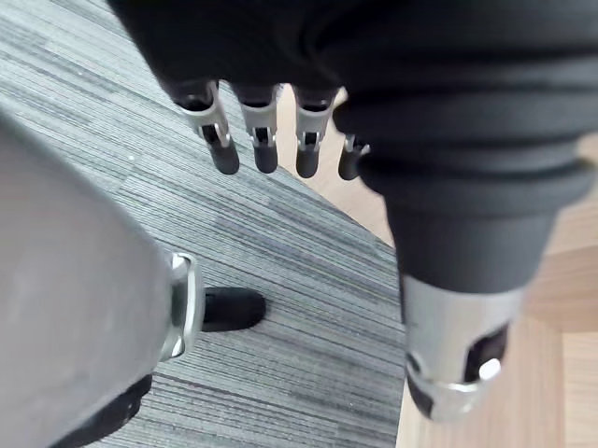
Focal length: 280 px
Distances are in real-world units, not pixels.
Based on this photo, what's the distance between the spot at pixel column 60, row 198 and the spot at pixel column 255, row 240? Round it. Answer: about 40cm
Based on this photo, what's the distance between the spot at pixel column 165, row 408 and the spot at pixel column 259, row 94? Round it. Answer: about 45cm
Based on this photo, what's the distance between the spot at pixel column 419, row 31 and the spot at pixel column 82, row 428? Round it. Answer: about 19cm
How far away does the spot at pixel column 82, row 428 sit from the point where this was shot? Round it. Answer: about 13cm
